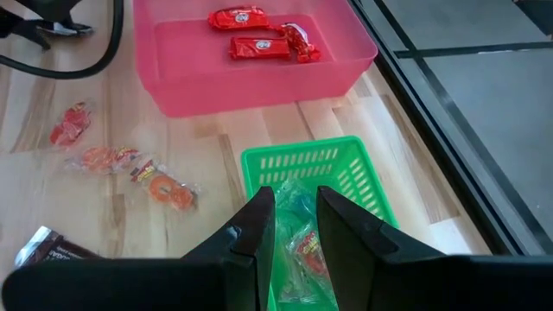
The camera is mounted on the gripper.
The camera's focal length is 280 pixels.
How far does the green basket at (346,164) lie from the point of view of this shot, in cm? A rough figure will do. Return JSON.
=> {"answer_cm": 28}
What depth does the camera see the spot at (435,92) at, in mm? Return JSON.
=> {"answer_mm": 1622}
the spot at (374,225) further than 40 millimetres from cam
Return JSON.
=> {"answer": true}
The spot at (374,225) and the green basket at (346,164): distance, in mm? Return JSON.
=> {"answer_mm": 208}
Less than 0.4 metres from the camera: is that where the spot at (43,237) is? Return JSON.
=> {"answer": true}
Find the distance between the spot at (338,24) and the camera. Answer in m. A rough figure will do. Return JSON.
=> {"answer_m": 0.38}
